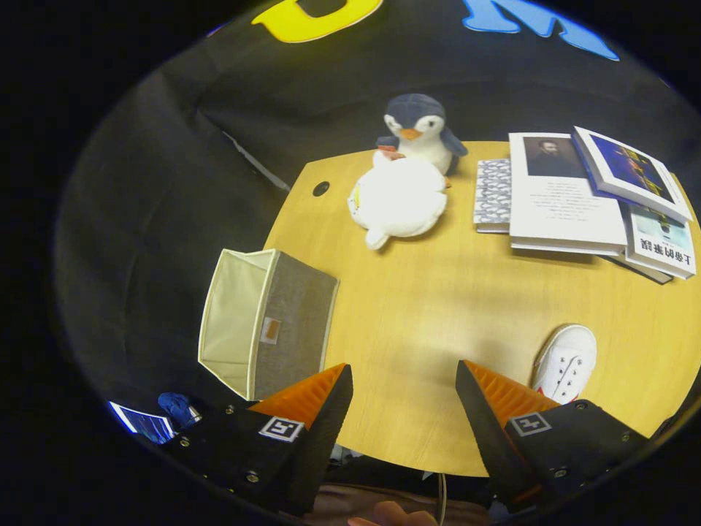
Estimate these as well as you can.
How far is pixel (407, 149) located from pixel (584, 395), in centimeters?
Around 56.0 centimeters, point to point.
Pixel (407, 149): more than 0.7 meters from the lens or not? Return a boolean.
False
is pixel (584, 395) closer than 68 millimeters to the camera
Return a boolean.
False
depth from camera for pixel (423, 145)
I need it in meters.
The depth is 0.359 meters.
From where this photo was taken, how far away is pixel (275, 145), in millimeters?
Roughly 796 millimeters from the viewpoint.
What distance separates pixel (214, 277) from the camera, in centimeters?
Approximately 43.2 centimeters.
